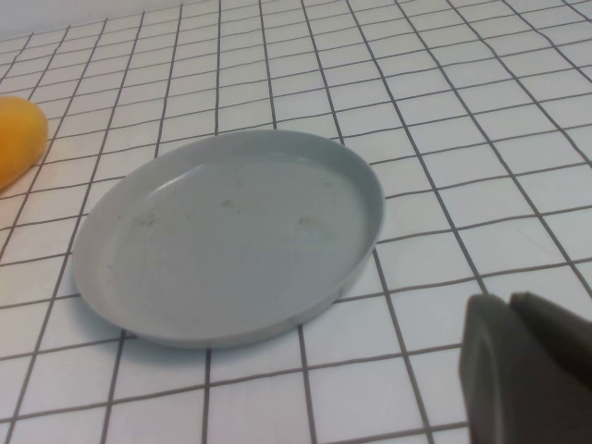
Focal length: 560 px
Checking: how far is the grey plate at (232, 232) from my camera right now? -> ~374 mm
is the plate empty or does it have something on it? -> empty
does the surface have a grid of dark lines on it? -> yes
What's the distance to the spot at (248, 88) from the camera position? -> ~546 mm
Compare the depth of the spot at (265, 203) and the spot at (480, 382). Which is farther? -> the spot at (265, 203)
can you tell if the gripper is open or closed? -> can't tell, only part of it visible
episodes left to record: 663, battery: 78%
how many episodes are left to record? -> 663 episodes
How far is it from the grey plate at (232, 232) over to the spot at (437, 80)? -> ~240 mm
